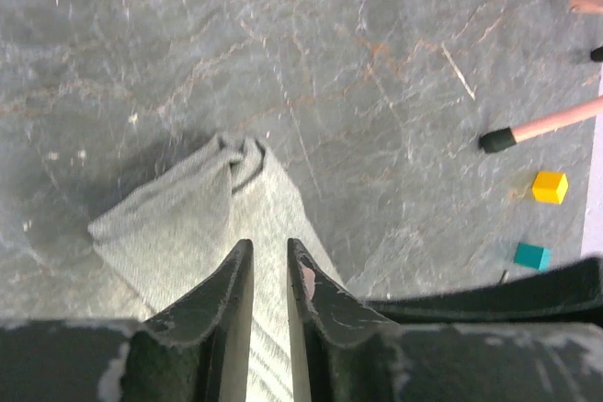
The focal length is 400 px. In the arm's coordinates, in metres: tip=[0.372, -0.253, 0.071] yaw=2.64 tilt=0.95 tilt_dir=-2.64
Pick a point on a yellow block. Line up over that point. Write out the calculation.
Yellow block: at (550, 185)
Where the gripper would land: (203, 226)
Error right in the picture ≈ 0.420 m
Error up in the picture ≈ -0.006 m, after correcting for the viewing angle (in raw pixels, the point is above the landing spot)
Picture right, in the arm's axes = (cos(yaw), sin(yaw)) = (cos(2.64), sin(2.64)) = (-0.877, 0.481)
Picture up, in the arm's axes = (-sin(yaw), cos(yaw)) = (-0.481, -0.877)
Move = error right × picture right + error up × picture up = 0.420 × (-0.877, 0.481) + (-0.006) × (-0.481, -0.877) = (-0.365, 0.207) m
Target = tip + move = (0.372, -0.253) + (-0.365, 0.207) = (0.007, -0.046) m
Length of the move = √((-0.365)² + 0.207²) = 0.420 m
Lined up already (within 0.02 m)? 0.420 ≥ 0.02, so no
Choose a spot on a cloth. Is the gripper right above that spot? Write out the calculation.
Cloth: at (222, 199)
Where the gripper would land: (203, 226)
Error right in the picture ≈ 0.010 m
Error up in the picture ≈ 0.012 m
Picture right, in the arm's axes = (cos(yaw), sin(yaw)) = (cos(2.64), sin(2.64)) = (-0.877, 0.481)
Picture up, in the arm's axes = (-sin(yaw), cos(yaw)) = (-0.481, -0.877)
Move = error right × picture right + error up × picture up = 0.010 × (-0.877, 0.481) + 0.012 × (-0.481, -0.877) = (-0.015, -0.006) m
Target = tip + move = (0.372, -0.253) + (-0.015, -0.006) = (0.357, -0.259) m
Length of the move = √((-0.015)² + (-0.006)²) = 0.016 m
Lined up (within 0.02 m)? 0.016 < 0.02, so yes
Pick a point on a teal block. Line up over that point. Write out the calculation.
Teal block: at (534, 256)
Where the gripper would land: (203, 226)
Error right in the picture ≈ 0.396 m
Error up in the picture ≈ -0.083 m
Picture right, in the arm's axes = (cos(yaw), sin(yaw)) = (cos(2.64), sin(2.64)) = (-0.877, 0.481)
Picture up, in the arm's axes = (-sin(yaw), cos(yaw)) = (-0.481, -0.877)
Move = error right × picture right + error up × picture up = 0.396 × (-0.877, 0.481) + (-0.083) × (-0.481, -0.877) = (-0.307, 0.263) m
Target = tip + move = (0.372, -0.253) + (-0.307, 0.263) = (0.065, 0.010) m
Length of the move = √((-0.307)² + 0.263²) = 0.404 m
Lined up already (within 0.02 m)? 0.404 ≥ 0.02, so no
